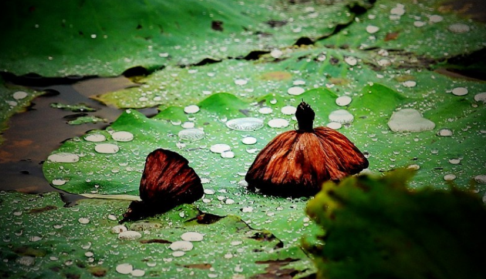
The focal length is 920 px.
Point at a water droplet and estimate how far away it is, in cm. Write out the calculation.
Position in the image: (409, 121)
Edges: (389, 119), (435, 124)
Apparent size = sqrt((435 - 389)^2 + (124 - 119)^2) = 46 px
Actual size: about 4.1 cm
Distance from the camera = focal length * actual size / apparent size = 920 * 4.1 / 46 = 82.0 cm
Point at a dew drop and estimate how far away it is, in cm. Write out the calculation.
Position in the image: (245, 124)
Edges: (226, 124), (262, 123)
Apparent size = sqrt((262 - 226)^2 + (124 - 123)^2) = 36 px
Actual size: about 3.3 cm
Distance from the camera = focal length * actual size / apparent size = 920 * 3.3 / 36 = 84.3 cm
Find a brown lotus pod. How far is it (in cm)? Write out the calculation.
Position in the image: (304, 159)
Edges: (244, 178), (354, 145)
Apparent size = sqrt((354 - 244)^2 + (178 - 145)^2) = 115 px
Actual size: about 9.2 cm
Distance from the camera = focal length * actual size / apparent size = 920 * 9.2 / 115 = 73.6 cm
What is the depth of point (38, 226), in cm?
70.3
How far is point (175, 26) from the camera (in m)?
1.058
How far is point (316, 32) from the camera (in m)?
1.053
